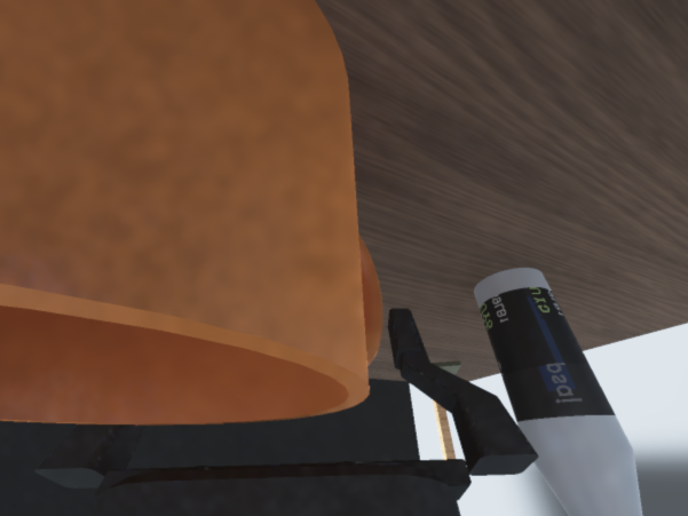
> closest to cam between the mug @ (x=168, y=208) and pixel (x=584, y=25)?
mug @ (x=168, y=208)
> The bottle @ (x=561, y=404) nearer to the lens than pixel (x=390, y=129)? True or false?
False
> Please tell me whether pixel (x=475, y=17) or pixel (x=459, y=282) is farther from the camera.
pixel (x=459, y=282)
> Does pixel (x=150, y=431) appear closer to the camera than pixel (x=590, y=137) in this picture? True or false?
False
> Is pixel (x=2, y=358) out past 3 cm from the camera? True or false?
True
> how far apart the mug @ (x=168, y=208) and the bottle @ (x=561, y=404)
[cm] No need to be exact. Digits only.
19
